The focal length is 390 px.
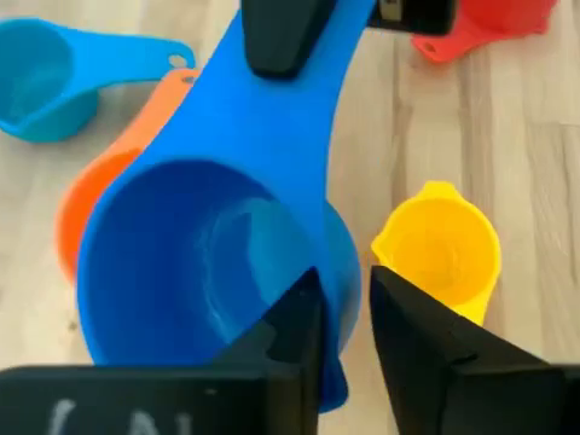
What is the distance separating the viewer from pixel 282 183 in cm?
9.2

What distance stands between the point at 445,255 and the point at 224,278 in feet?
0.53

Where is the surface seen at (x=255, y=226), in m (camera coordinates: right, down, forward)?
(-0.011, 0.003, 0.134)

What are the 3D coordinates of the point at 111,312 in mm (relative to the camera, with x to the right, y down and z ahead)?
(-51, 27, 114)

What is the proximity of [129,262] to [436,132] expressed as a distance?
224mm

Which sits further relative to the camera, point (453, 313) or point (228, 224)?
point (228, 224)

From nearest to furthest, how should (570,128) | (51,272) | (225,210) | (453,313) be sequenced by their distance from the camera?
(453,313), (225,210), (51,272), (570,128)

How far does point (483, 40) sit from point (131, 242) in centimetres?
29.0

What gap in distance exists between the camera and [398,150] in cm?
26.5

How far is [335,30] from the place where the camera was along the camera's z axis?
9.0 centimetres

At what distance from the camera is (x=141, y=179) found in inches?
4.22

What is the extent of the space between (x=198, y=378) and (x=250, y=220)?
0.328 ft

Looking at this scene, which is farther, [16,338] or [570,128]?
[570,128]

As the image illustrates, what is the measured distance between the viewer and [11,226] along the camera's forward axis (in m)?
0.26

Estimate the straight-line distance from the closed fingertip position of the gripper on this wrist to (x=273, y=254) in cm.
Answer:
3.3

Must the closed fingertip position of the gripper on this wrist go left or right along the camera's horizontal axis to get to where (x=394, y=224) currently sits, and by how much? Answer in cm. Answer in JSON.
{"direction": "right", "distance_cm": 4.3}

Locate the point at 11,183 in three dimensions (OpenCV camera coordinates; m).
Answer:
(-0.181, -0.022, 0.264)

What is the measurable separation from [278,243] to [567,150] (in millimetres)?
245

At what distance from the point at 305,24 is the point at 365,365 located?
19.7 cm

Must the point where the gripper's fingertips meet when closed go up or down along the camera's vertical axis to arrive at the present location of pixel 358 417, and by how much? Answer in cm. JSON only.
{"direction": "down", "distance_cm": 9.4}

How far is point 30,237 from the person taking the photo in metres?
0.25

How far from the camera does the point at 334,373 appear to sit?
0.293 ft

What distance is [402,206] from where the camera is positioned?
0.722ft

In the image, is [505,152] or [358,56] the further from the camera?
[358,56]

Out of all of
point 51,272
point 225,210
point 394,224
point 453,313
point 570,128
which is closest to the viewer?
point 453,313

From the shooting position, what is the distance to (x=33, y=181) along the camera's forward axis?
264mm

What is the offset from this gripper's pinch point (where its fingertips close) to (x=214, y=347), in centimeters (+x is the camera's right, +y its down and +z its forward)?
(-4.2, 2.3, 2.4)
